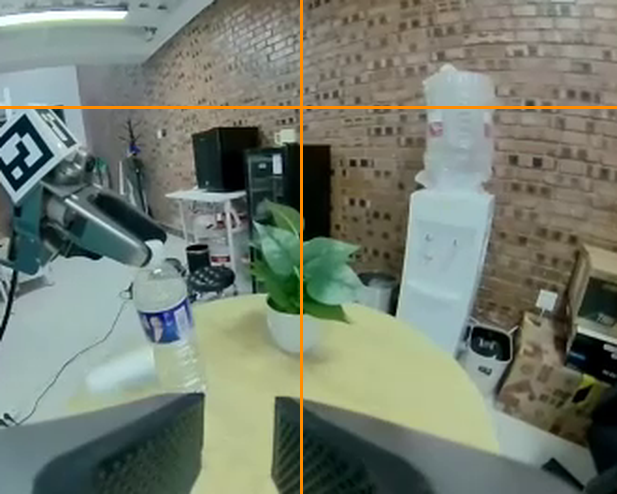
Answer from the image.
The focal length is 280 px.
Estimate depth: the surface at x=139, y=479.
59 mm

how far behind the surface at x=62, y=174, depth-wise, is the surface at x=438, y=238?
930 mm

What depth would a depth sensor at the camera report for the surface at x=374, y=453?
64 mm

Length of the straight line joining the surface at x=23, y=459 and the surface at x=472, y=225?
1239 mm

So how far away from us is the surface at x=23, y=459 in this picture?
35 mm

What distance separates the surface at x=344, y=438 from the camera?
71 mm

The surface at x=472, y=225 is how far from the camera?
1055 mm

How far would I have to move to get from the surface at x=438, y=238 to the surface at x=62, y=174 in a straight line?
1198 mm

